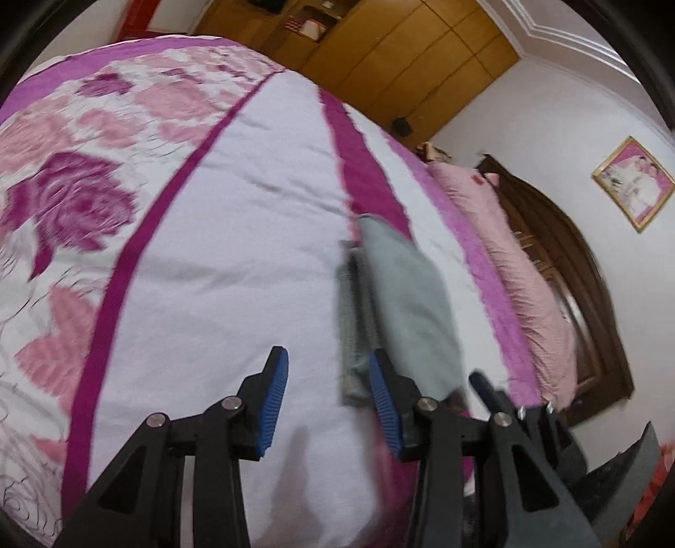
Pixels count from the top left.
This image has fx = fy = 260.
As for the spot at pixel <499, 163> and the spot at pixel <229, 370>, the farther away is the spot at pixel <499, 163>.
In camera coordinates, the spot at pixel <418, 116> has a depth of 223 cm.
The spot at pixel <337, 480> is at a depth of 14 cm.
In terms of distance to the camera, between the spot at pixel <423, 416> and the spot at pixel <116, 195> the larger belongs to the spot at pixel <116, 195>.
From the lens, the spot at pixel <488, 242> is about 103 cm away.
